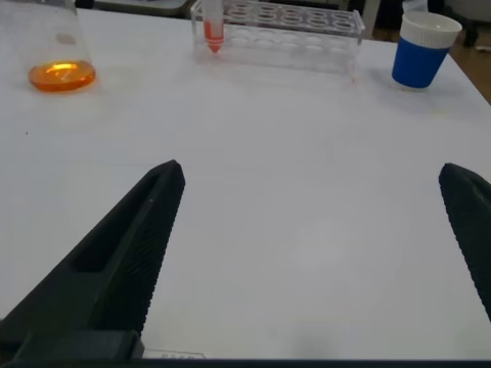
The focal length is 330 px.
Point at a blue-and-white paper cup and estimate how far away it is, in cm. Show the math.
Position in the image: (429, 30)
Endpoints: (398, 46), (445, 55)
Apparent size = √((445 - 398)² + (55 - 46)²) = 48 px
Real size ≈ 6.3 cm
Depth = focal length × real size / apparent size = 330 × 6.3 / 48 = 43.3 cm
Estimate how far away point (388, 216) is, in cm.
30.9
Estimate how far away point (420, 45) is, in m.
0.436
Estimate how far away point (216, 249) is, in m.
0.266
